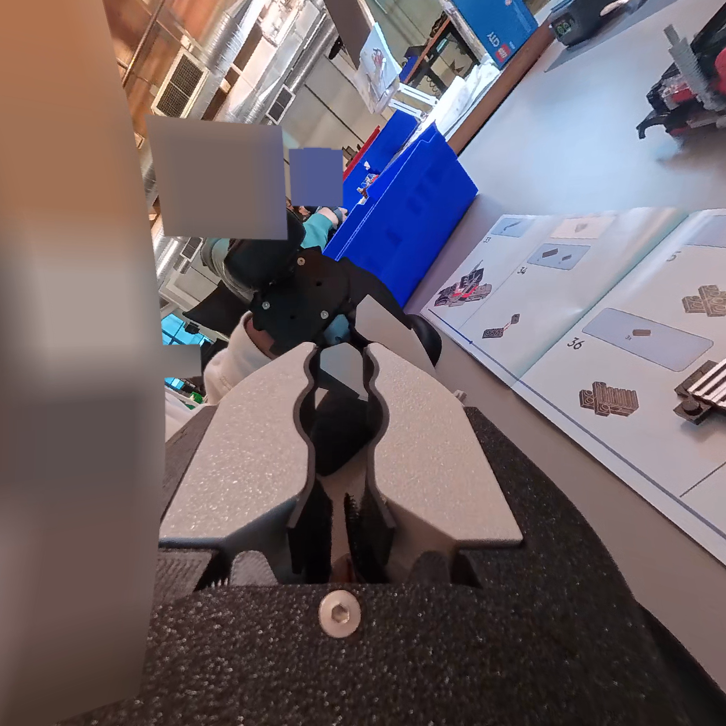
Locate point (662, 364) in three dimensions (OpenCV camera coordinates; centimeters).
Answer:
(12.8, 0.1, 15.8)

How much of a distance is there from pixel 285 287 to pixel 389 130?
1.583 meters

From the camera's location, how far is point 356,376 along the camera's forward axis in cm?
25.2

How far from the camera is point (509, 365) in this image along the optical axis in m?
0.232

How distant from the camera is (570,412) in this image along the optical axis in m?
0.178

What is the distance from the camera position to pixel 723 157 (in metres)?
0.201

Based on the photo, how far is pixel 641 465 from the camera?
141mm

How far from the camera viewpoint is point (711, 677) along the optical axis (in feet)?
0.322

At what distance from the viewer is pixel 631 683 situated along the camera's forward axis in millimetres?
48

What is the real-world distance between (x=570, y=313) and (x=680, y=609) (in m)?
0.153

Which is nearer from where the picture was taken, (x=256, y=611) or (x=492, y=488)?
(x=256, y=611)

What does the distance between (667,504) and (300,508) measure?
134 millimetres

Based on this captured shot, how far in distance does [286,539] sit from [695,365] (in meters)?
0.171

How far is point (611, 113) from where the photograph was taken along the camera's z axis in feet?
1.067

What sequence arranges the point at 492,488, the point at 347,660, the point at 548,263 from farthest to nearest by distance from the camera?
1. the point at 548,263
2. the point at 492,488
3. the point at 347,660

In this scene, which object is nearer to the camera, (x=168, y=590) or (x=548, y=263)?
(x=168, y=590)

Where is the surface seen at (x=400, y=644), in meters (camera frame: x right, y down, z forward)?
(0.005, 0.038, 0.047)

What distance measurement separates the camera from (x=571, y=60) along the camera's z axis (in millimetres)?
497

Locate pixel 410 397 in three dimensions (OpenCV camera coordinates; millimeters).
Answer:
(13, 10, 99)

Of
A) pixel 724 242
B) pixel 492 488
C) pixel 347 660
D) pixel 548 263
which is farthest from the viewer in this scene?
pixel 548 263

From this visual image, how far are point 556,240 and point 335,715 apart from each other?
12.14 inches

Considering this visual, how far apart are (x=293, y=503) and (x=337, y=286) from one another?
0.660 ft

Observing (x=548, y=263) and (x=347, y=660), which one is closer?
(x=347, y=660)
